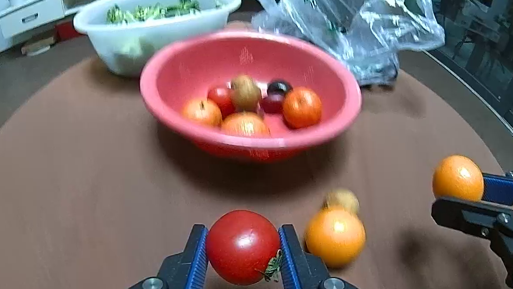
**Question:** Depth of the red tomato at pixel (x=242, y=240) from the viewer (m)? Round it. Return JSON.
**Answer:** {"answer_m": 0.10}

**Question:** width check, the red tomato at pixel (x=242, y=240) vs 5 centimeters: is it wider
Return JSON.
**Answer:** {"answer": false}

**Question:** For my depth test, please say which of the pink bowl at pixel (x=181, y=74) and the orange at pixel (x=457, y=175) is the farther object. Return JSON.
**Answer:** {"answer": "pink bowl"}

